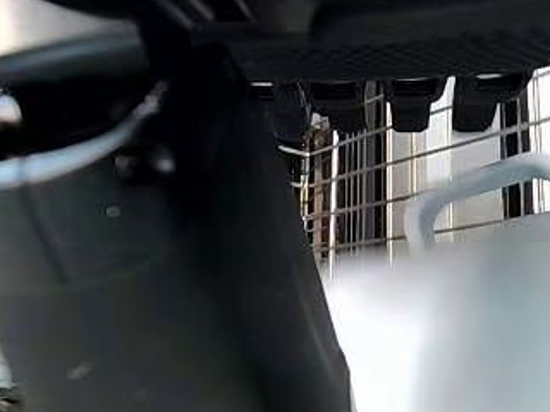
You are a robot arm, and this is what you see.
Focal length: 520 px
Q1. Let me know the depth of the spot at (272, 364). Tell me briefly.
A1. 6.1 centimeters, roughly.

Q2. Please determine whether the spot at (100, 33) is closer to the camera than the spot at (370, 47).
A2. Yes.

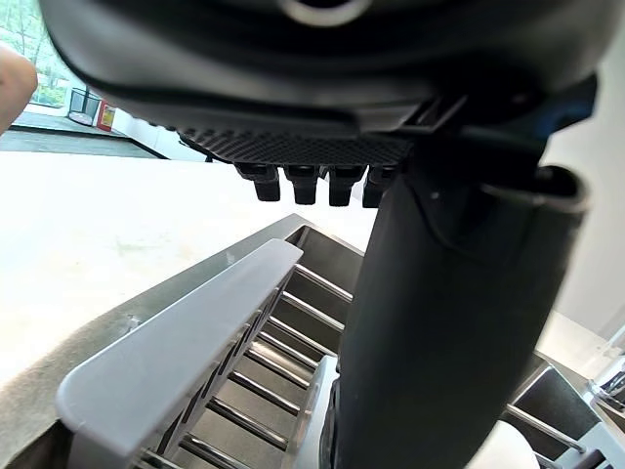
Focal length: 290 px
Q3. Let me know the depth of the end plate at pixel (176, 362). Tell me briefly.
A3. 9.6 centimeters, roughly.

Q4. Please determine whether the spot at (181, 277) is closer to the camera than the spot at (341, 381).
A4. No.

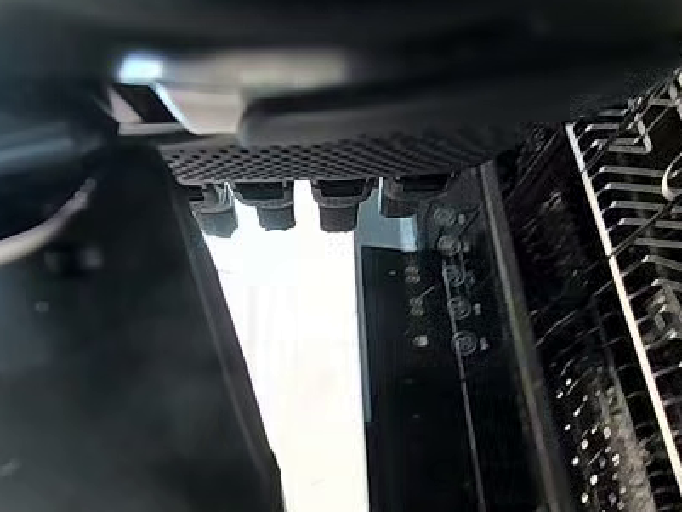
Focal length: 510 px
Q5. Let me know the depth of the spot at (424, 320). Tell me briefly.
A5. 32.6 centimeters, roughly.

